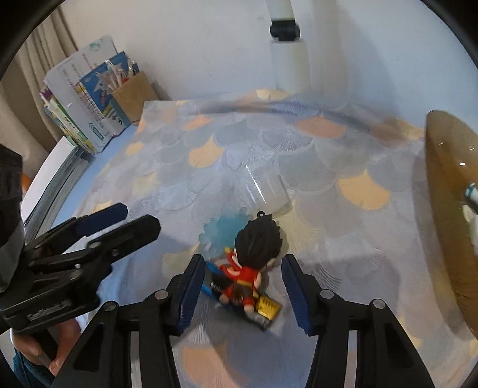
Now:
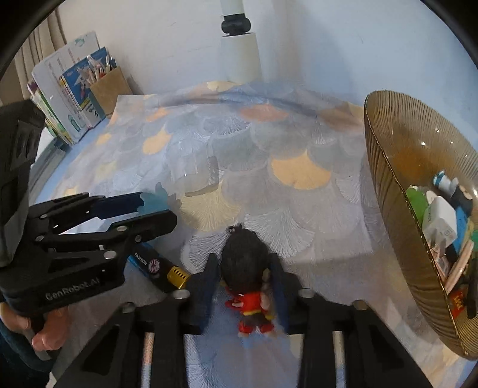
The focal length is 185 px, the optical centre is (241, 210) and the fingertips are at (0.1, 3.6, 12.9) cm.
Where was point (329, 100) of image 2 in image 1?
[379, 115]
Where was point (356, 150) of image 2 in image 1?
[405, 167]
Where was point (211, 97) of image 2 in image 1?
[262, 106]
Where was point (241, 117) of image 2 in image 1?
[300, 130]
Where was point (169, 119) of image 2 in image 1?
[216, 129]
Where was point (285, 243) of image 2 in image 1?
[362, 264]
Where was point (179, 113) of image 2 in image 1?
[227, 123]
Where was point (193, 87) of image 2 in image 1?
[239, 94]
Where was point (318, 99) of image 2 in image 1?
[369, 114]
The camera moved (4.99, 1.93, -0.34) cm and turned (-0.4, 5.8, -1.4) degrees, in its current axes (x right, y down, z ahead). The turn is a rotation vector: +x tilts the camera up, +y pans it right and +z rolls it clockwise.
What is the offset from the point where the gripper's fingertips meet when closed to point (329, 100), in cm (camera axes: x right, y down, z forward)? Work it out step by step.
In image 1: (379, 115)
Lens distortion: too large to triangulate
Estimated depth ≈ 18.0 cm
Right of the camera ≈ 11.0 cm
Down from the camera ≈ -13.7 cm
Offset = (right, down, depth) - fingertips = (11.0, -13.7, 18.0) - (0.1, 3.6, 12.9) = (10.9, -17.3, 5.1) cm
Would closing now pinch that exact spot? no
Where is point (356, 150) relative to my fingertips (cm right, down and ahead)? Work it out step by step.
In image 1: (405, 167)
Lens distortion: too large to triangulate
Estimated depth ≈ 16.8 cm
Right of the camera ≈ 12.9 cm
Down from the camera ≈ -6.6 cm
Offset = (right, down, depth) - fingertips = (12.9, -6.6, 16.8) - (0.1, 3.6, 12.9) = (12.8, -10.2, 3.9) cm
Would closing now pinch that exact spot? no
